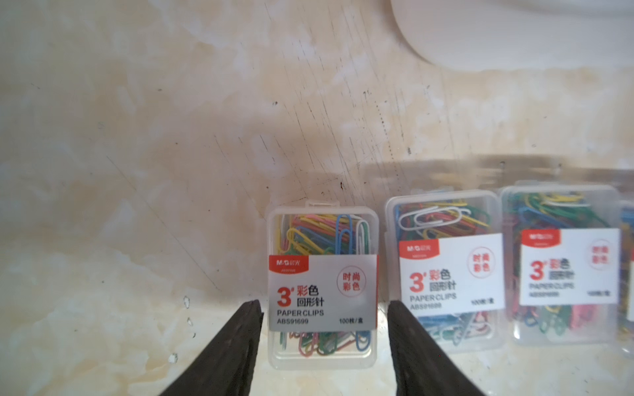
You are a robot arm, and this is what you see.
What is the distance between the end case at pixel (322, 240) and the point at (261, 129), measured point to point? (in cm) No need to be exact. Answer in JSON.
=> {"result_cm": 6}
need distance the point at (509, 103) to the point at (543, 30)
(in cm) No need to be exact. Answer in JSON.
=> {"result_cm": 4}
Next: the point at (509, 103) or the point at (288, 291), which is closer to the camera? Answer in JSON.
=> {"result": "point at (288, 291)"}
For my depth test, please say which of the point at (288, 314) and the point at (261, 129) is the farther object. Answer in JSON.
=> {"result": "point at (261, 129)"}
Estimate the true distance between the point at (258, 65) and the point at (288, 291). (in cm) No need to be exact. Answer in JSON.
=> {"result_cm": 11}
